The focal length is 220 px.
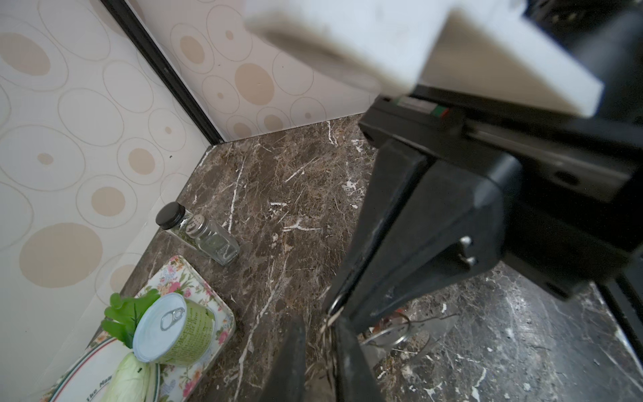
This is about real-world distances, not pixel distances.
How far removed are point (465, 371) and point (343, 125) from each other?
449mm

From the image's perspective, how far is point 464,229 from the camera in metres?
0.074

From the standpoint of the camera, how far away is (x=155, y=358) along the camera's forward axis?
26.2 centimetres

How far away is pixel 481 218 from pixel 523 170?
21mm

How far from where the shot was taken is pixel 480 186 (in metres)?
0.067

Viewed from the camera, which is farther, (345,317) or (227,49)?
(227,49)

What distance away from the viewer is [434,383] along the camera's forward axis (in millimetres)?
223

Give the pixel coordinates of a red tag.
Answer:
[399,310]

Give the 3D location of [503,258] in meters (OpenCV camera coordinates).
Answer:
(0.087, 0.025, 0.105)

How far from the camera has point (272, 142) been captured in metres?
0.578

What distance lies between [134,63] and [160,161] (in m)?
0.215

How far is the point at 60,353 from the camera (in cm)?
38.4

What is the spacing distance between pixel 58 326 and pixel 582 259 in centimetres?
64.4

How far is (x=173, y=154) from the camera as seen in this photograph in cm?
60.8

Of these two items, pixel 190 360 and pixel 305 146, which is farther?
pixel 305 146

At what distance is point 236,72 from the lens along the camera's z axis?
574 mm

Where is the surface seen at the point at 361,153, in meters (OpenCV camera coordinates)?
(0.085, -0.088, 0.447)

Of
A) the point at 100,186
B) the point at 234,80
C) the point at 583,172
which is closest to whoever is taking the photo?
the point at 583,172
